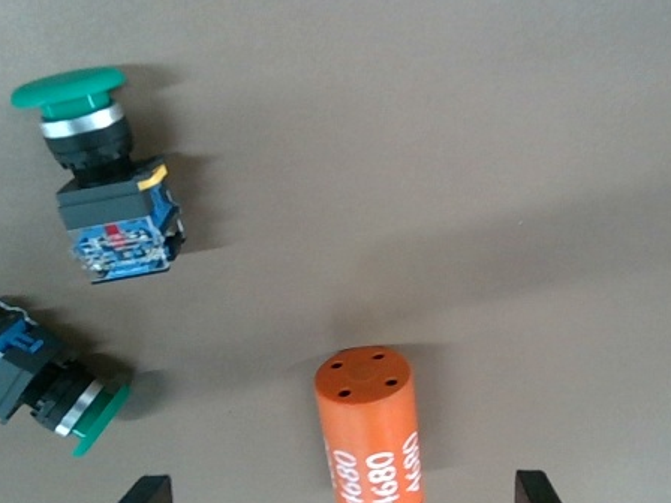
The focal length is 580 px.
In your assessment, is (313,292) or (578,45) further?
(313,292)

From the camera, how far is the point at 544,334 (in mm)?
277

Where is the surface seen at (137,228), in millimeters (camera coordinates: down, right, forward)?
(-9, -76, 230)

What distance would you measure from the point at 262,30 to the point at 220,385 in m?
0.168

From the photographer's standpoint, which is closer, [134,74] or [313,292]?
[134,74]

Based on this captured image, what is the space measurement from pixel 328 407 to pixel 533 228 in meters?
0.121

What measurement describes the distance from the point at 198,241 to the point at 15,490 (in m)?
0.184

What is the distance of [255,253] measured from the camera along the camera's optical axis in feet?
0.866

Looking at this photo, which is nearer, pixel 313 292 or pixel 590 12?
pixel 590 12

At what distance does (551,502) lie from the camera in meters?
0.126

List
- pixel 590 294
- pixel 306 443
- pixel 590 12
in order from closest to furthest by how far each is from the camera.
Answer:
pixel 590 12 < pixel 590 294 < pixel 306 443

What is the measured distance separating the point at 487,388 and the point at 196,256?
6.18 inches

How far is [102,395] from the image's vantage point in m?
0.276

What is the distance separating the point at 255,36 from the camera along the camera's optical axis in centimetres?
22.6

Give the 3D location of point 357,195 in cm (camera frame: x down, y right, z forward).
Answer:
(-2.4, 1.0, 25.1)

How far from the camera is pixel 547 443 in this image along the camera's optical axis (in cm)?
30.4

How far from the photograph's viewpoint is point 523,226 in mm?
254

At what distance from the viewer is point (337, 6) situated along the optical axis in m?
0.221

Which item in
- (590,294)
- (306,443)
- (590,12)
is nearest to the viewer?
(590,12)

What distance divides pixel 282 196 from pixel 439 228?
0.070m

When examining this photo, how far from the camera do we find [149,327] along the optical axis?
28.1cm

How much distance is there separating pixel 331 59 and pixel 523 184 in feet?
0.316

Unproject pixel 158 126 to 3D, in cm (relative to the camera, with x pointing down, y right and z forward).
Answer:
(-5.0, -7.1, 24.2)
